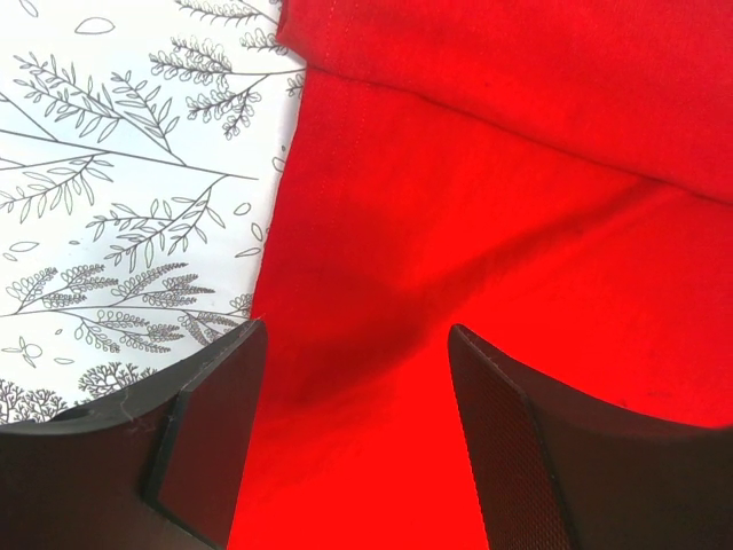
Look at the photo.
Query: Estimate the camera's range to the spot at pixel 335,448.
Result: 19.6 cm
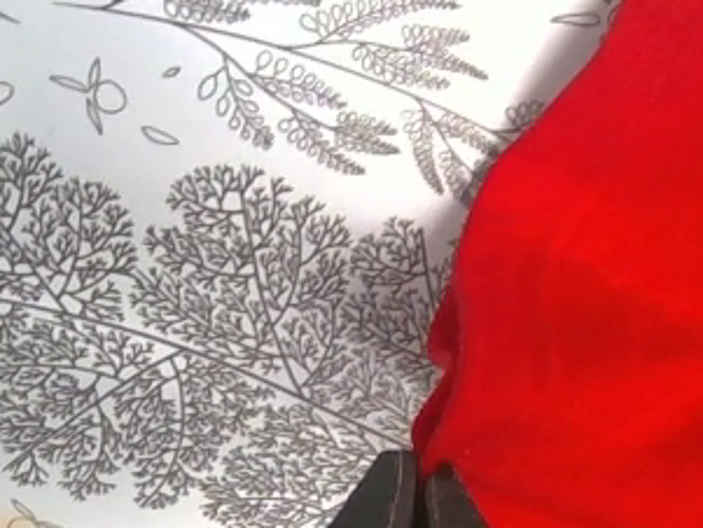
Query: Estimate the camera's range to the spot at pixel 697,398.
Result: 18.4 cm
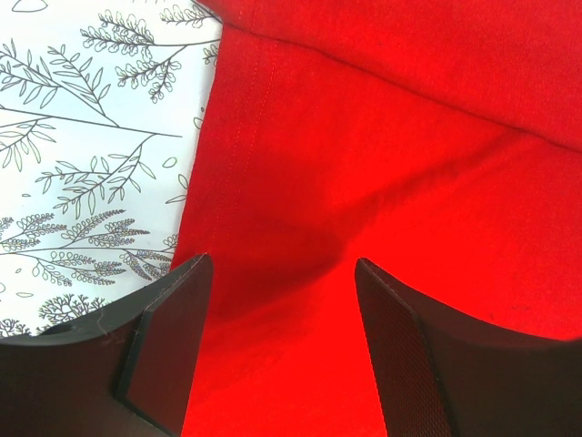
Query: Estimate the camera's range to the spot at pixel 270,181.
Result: 15.8 cm
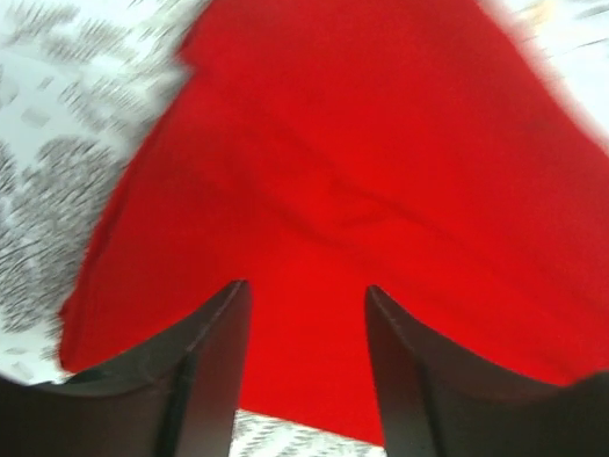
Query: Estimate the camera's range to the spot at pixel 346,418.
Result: 25.2 cm
